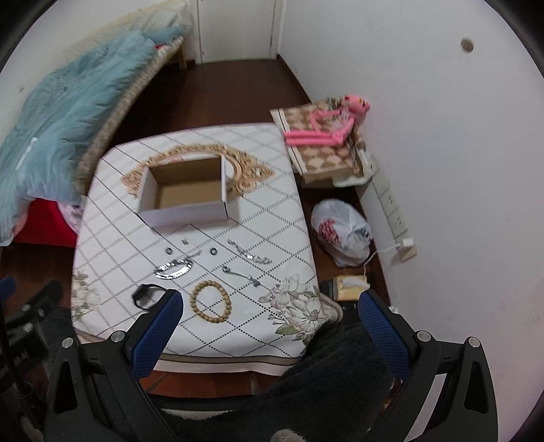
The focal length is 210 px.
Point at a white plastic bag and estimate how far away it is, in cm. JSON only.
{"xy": [341, 231], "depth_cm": 74.3}
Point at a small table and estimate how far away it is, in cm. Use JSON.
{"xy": [272, 218], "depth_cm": 44.1}
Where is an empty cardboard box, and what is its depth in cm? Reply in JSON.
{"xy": [185, 196], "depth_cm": 44.7}
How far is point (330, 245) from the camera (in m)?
0.792
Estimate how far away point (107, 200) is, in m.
0.431
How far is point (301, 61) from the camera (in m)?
1.286
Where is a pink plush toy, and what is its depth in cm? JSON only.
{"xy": [338, 137], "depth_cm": 74.8}
